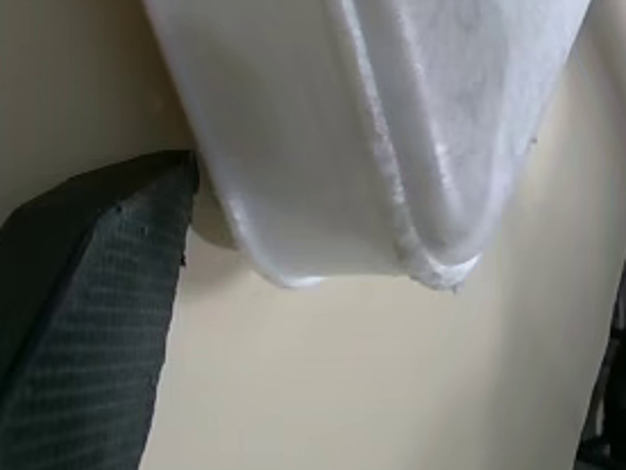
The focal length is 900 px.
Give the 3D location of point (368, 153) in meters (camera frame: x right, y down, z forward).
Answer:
(0.006, -0.008, 0.088)

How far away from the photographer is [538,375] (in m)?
0.221

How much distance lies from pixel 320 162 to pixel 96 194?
0.073 feet

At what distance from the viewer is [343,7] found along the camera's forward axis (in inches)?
3.12

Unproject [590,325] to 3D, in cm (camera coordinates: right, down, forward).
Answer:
(8.3, 2.7, 26.5)

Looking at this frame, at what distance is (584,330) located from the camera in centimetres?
25.9

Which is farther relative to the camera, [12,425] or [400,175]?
[400,175]

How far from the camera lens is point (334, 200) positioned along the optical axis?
0.306 feet

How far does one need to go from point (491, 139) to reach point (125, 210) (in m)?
0.044

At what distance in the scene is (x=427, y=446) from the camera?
0.170 meters

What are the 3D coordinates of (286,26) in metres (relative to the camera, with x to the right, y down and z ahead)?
(-0.002, -0.019, 0.082)

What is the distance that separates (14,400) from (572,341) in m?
0.205

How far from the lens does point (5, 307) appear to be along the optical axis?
0.224 feet

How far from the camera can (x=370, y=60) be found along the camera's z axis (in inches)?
3.24

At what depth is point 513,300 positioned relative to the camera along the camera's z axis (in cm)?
20.6

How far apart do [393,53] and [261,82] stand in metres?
0.013

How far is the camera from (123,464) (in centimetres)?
8.4

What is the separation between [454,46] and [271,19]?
22 mm
